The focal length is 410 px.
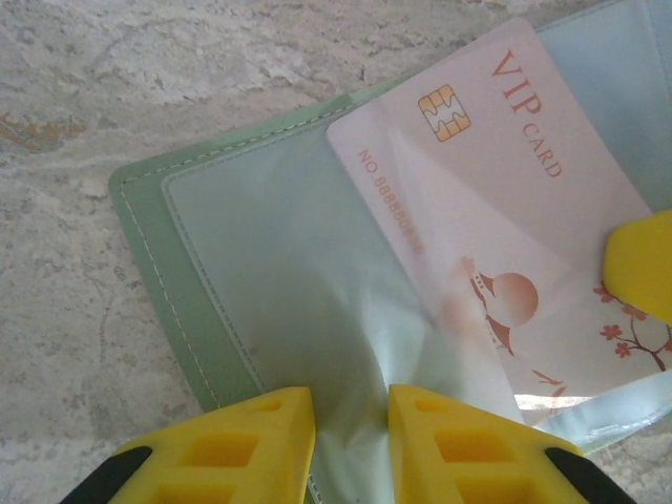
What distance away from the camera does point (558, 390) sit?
9.7 cm

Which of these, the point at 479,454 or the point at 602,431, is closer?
the point at 479,454

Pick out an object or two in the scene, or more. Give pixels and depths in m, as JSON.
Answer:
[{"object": "sage-green card holder", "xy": [158, 242], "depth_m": 0.092}, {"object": "pink VIP credit card", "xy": [494, 209], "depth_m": 0.095}]

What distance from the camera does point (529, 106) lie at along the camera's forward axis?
0.095 meters

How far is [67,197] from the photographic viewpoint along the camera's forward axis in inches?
3.57

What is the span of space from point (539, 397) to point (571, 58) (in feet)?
0.275

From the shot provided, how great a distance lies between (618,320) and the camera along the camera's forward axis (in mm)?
96

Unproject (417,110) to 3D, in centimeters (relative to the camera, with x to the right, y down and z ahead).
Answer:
(1.8, -3.3, 9.5)

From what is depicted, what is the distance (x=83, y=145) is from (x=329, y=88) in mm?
58

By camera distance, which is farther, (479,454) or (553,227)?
(553,227)

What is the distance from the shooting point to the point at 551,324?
3.78 inches

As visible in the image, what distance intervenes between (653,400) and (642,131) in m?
0.068

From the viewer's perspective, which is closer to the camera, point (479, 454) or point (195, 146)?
point (479, 454)

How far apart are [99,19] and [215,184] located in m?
0.047

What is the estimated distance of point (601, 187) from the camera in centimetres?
9.6

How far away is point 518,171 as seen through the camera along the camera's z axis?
0.095m

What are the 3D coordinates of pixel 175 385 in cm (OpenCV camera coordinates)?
(-3.7, 3.0, 9.2)

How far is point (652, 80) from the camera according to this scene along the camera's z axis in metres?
0.105
